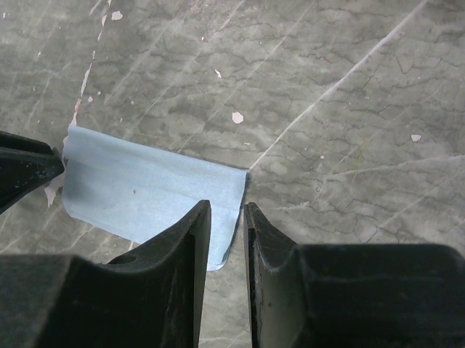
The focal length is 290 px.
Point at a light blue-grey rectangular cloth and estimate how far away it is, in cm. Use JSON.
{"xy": [129, 188], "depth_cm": 19.9}
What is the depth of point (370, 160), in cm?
15.5
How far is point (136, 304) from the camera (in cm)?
4.6
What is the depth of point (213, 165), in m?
0.18
